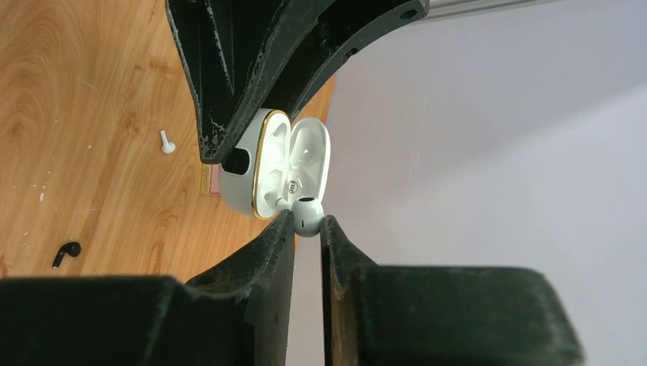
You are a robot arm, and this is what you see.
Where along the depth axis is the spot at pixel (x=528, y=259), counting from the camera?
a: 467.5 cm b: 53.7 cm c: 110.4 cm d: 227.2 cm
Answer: b: 53.7 cm
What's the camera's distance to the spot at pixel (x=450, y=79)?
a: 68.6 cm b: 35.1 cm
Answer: a: 68.6 cm
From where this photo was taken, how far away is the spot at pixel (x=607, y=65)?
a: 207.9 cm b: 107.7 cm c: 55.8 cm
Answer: c: 55.8 cm
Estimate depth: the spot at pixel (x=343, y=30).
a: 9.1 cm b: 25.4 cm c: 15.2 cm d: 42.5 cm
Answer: c: 15.2 cm
